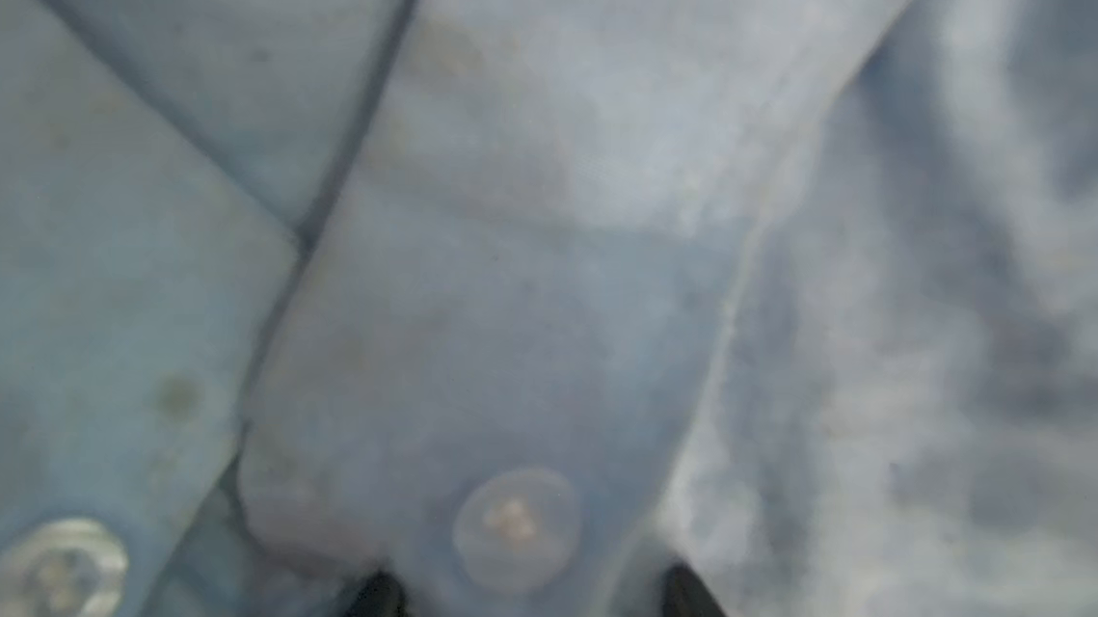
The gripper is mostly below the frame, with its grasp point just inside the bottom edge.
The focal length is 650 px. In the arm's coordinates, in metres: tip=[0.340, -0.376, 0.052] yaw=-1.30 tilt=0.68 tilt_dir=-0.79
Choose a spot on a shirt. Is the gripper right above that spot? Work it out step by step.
Shirt: at (588, 162)
Spot straight below the gripper: (521, 601)
Error right in the picture ≈ 0.005 m
Error up in the picture ≈ 0.061 m
Picture right, in the arm's axes = (cos(yaw), sin(yaw)) = (cos(-1.30), sin(-1.30)) = (0.267, -0.964)
Picture up, in the arm's axes = (-sin(yaw), cos(yaw)) = (0.964, 0.267)
Move = error right × picture right + error up × picture up = 0.005 × (0.267, -0.964) + 0.061 × (0.964, 0.267) = (0.060, 0.011) m
New position = tip + move = (0.340, -0.376) + (0.060, 0.011) = (0.400, -0.365) m
Length of the move = √(0.060² + 0.011²) = 0.061 m
Lined up (within 0.02 m)? 0.061 ≥ 0.02, so no
